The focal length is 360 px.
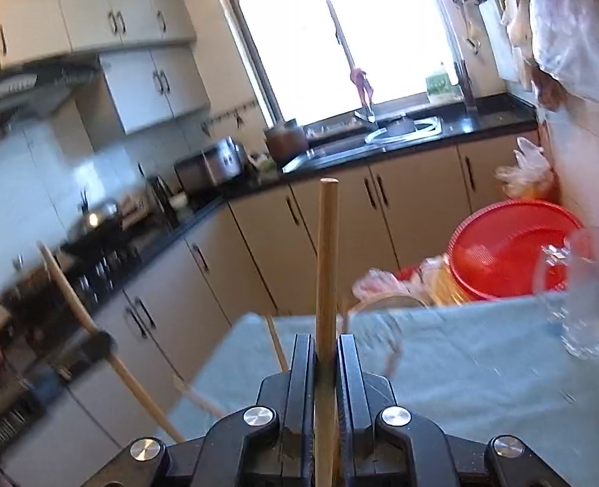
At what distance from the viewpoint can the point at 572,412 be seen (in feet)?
0.937

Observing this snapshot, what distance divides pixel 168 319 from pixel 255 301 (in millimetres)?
592

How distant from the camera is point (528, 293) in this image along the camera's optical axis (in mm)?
689

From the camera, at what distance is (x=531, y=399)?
0.330 m

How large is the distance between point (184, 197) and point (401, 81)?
1.318 metres

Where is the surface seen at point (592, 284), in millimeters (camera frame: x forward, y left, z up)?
(305, -324, -44)

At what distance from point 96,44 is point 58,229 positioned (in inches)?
33.82

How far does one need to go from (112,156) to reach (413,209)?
5.132 ft

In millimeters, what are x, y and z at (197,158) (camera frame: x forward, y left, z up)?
(1670, 494, 409)

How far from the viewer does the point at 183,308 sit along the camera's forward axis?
54.75 inches

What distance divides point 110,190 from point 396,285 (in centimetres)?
153.9

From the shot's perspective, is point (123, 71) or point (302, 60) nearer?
point (123, 71)

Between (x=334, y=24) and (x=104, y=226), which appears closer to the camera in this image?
(x=104, y=226)

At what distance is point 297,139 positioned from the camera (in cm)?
188.5

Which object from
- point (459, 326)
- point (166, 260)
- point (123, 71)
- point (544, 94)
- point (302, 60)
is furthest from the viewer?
point (302, 60)

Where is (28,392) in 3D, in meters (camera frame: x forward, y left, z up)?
(0.116, 0.121, -0.064)

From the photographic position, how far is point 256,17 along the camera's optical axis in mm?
1879

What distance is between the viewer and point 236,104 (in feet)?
6.774

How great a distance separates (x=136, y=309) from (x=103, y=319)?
14.8cm

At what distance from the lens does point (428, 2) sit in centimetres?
149.5

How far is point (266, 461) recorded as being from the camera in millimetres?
68

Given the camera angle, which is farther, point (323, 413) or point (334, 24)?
point (334, 24)

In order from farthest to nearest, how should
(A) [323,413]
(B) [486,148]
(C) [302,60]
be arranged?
(C) [302,60] → (B) [486,148] → (A) [323,413]
